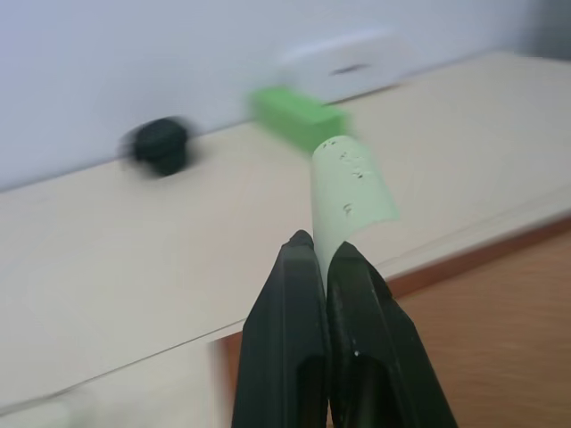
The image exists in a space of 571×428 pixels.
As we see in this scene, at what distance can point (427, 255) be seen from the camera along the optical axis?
0.278 m

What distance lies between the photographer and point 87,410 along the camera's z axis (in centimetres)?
20.5

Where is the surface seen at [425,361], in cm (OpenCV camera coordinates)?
(2.4, 2.5, 6.0)

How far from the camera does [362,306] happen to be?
6.4cm

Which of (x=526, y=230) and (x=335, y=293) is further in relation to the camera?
(x=526, y=230)

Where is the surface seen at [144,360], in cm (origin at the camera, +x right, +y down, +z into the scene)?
(-9.2, 9.6, 23.0)

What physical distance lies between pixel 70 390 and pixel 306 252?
0.222 m

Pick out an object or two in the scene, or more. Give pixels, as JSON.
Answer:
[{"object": "green note", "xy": [352, 187]}]

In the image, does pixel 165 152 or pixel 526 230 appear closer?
pixel 526 230

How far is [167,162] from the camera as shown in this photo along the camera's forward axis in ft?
1.413

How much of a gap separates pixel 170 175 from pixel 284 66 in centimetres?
23.4

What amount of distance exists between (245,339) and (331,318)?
1.6 centimetres

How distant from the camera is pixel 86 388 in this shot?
0.716ft

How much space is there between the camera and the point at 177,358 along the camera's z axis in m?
0.228

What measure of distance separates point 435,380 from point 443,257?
0.778 feet

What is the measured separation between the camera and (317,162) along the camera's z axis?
121mm

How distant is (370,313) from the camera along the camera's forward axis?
6.3 centimetres

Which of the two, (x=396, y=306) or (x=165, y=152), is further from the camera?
(x=165, y=152)
